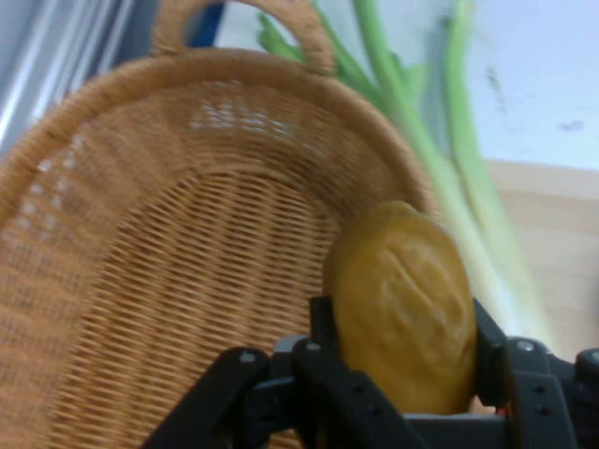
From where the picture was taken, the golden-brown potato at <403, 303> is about fifteen centimetres away.
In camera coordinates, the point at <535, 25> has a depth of forty centimetres.
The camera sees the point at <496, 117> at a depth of thirty-eight centimetres.
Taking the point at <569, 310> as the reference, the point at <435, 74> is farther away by six centimetres.
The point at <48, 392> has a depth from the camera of thirty-four centimetres.
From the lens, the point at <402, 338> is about fifteen centimetres away.
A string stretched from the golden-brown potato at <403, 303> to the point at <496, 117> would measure twenty-seven centimetres.
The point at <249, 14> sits forty-three centimetres from the camera.
